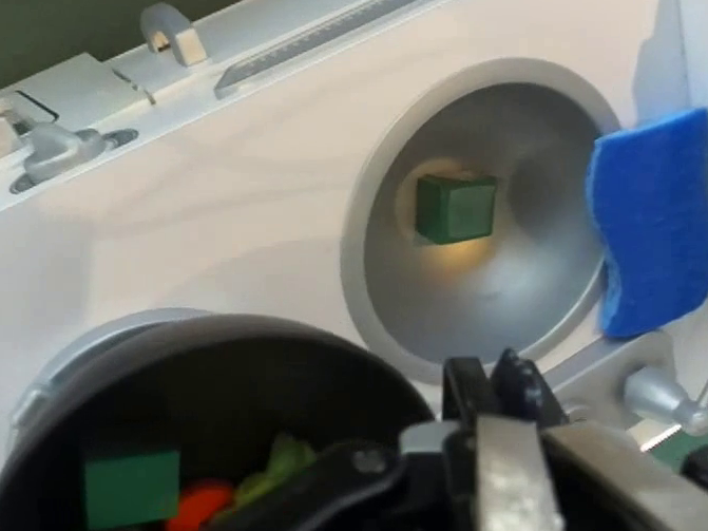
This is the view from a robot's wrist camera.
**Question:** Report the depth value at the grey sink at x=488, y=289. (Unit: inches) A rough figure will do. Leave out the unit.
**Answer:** 17

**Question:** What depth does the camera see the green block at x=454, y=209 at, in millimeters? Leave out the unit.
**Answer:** 410

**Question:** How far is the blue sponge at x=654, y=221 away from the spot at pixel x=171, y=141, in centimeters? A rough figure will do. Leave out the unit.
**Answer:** 24

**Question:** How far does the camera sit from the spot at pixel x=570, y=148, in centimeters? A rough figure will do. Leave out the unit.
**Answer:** 40

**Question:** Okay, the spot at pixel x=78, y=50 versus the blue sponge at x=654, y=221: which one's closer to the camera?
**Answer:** blue sponge at x=654, y=221

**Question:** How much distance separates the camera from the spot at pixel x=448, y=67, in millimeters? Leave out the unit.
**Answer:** 341

